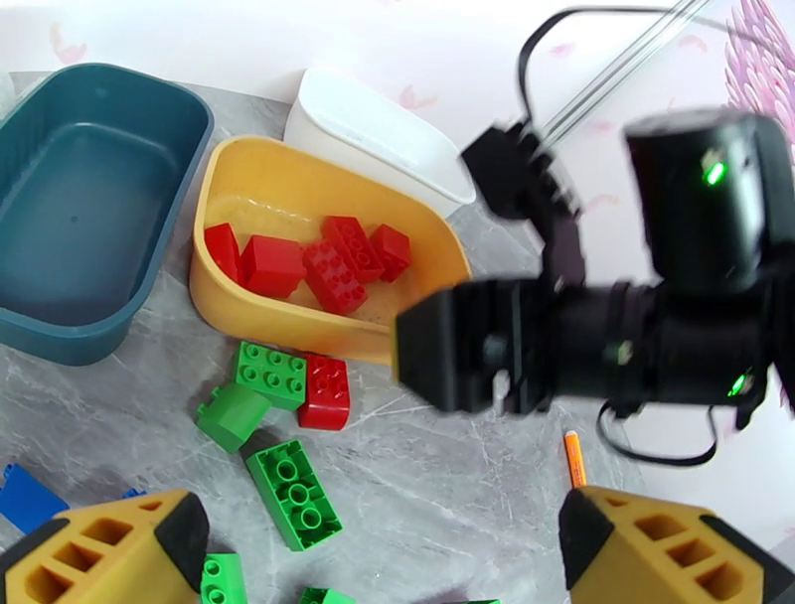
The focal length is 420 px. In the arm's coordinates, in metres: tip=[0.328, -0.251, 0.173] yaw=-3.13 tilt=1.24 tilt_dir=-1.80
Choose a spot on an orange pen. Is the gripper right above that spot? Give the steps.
Orange pen: at (572, 439)
Spot straight below the gripper: (223, 547)
Gap right in the image: about 0.376 m
Gap up in the image: about 0.142 m
Image right, in the arm's axes = (cos(yaw), sin(yaw)) = (cos(-3.13), sin(-3.13)) = (-1.000, -0.012)
Image up, in the arm's axes = (-sin(yaw), cos(yaw)) = (0.012, -1.000)
Move = gap right * image right + gap up * image up = 0.376 * (-1.000, -0.012) + 0.142 * (0.012, -1.000) = (-0.374, -0.147) m
Goal = tip + move = (0.328, -0.251) + (-0.374, -0.147) = (-0.046, -0.398) m
Length of the move = sqrt((-0.374)^2 + (-0.147)^2) = 0.402 m
Lined up (within 0.02 m)? 0.402 >= 0.02, so no
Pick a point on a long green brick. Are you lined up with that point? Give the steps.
Long green brick: at (288, 485)
Spot straight below the gripper: (223, 547)
Gap right in the image: about 0.032 m
Gap up in the image: about 0.045 m
Image right, in the arm's axes = (cos(yaw), sin(yaw)) = (cos(-3.13), sin(-3.13)) = (-1.000, -0.012)
Image up, in the arm's axes = (-sin(yaw), cos(yaw)) = (0.012, -1.000)
Move = gap right * image right + gap up * image up = 0.032 * (-1.000, -0.012) + 0.045 * (0.012, -1.000) = (-0.031, -0.045) m
Goal = tip + move = (0.328, -0.251) + (-0.031, -0.045) = (0.297, -0.296) m
Length of the move = sqrt((-0.031)^2 + (-0.045)^2) = 0.055 m
Lined up (within 0.02 m)? 0.055 >= 0.02, so no
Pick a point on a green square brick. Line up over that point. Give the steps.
Green square brick: at (271, 372)
Spot straight below the gripper: (223, 547)
Gap right in the image: about 0.010 m
Gap up in the image: about 0.116 m
Image right, in the arm's axes = (cos(yaw), sin(yaw)) = (cos(-3.13), sin(-3.13)) = (-1.000, -0.012)
Image up, in the arm's axes = (-sin(yaw), cos(yaw)) = (0.012, -1.000)
Move = gap right * image right + gap up * image up = 0.010 * (-1.000, -0.012) + 0.116 * (0.012, -1.000) = (-0.009, -0.116) m
Goal = tip + move = (0.328, -0.251) + (-0.009, -0.116) = (0.319, -0.367) m
Length of the move = sqrt((-0.009)^2 + (-0.116)^2) = 0.116 m
Already lined up (within 0.02 m)? 0.116 >= 0.02, so no
